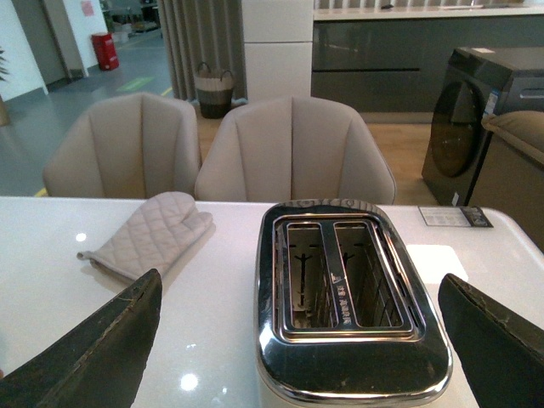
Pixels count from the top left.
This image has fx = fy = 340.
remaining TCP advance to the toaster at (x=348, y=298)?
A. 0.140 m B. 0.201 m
A
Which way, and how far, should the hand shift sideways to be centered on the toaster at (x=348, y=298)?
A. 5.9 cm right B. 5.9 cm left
A
